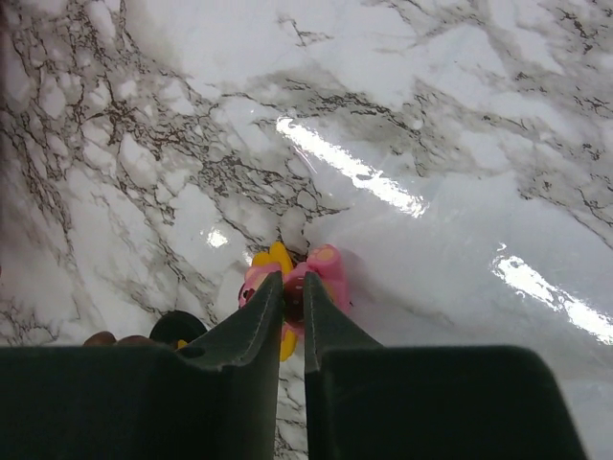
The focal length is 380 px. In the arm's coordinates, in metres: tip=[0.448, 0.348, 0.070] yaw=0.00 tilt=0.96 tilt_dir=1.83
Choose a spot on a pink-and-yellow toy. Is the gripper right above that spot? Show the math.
Pink-and-yellow toy: at (324, 261)
Where the gripper would land: (330, 273)
Error right in the picture ~ 0.006 m
Error up in the picture ~ 0.008 m
Picture right, in the arm's axes = (cos(yaw), sin(yaw)) = (cos(0.00), sin(0.00)) = (1.000, 0.000)
Picture up, in the arm's axes = (-sin(yaw), cos(yaw)) = (0.000, 1.000)
Move = error right * picture right + error up * picture up = 0.006 * (1.000, 0.000) + 0.008 * (0.000, 1.000) = (0.006, 0.008) m
Goal = tip + move = (0.448, 0.348) + (0.006, 0.008) = (0.454, 0.356) m
Length of the move = sqrt(0.006**2 + 0.008**2) = 0.010 m
Lined up (within 0.02 m)? 0.010 < 0.02, so yes
